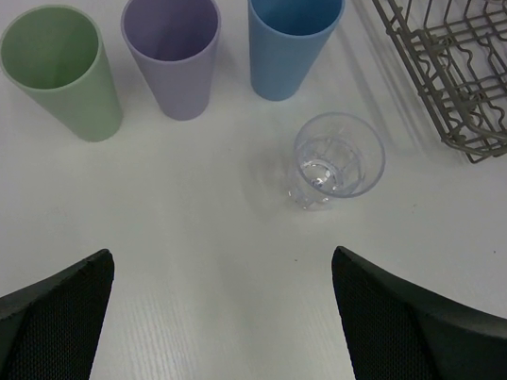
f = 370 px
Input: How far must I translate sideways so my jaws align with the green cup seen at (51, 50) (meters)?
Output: From here, 0.165 meters left.
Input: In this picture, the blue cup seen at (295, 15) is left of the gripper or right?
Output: right
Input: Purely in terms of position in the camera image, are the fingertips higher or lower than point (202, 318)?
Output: In the camera image, the fingertips appear higher than point (202, 318).
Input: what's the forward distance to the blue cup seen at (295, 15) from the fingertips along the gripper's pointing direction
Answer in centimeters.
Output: Still 32.6 centimeters.
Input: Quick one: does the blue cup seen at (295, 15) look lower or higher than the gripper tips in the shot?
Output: The blue cup seen at (295, 15) is higher in the shot.
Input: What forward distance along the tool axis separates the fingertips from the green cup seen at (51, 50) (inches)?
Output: The green cup seen at (51, 50): 10.5 inches.
